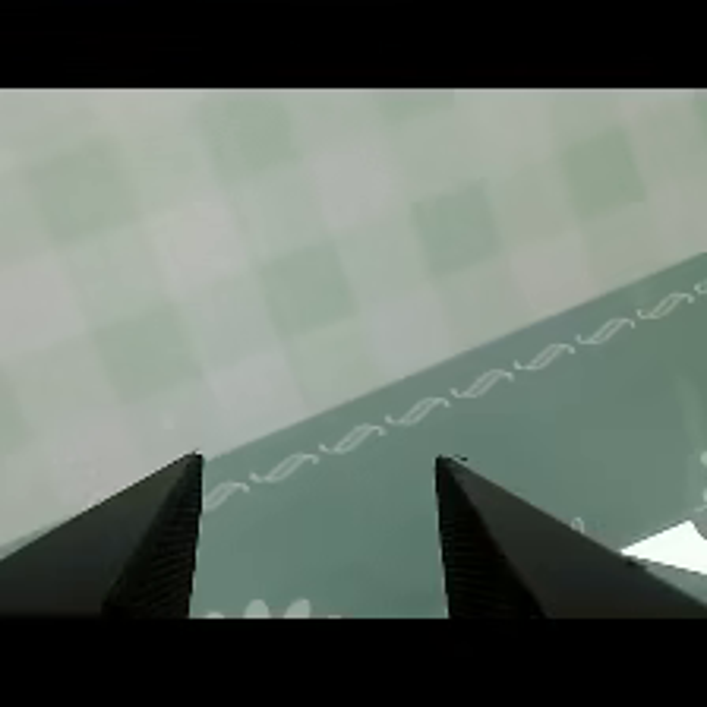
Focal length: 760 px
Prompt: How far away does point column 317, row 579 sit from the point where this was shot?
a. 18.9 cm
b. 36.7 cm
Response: b

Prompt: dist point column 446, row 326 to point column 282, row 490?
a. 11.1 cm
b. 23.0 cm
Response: a

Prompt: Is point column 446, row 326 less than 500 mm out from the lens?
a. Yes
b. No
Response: a

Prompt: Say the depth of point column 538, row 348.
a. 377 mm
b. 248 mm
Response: a

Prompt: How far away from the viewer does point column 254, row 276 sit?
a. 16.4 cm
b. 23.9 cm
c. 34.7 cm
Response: c

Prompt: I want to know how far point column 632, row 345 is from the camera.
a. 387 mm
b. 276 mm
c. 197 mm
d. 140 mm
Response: a

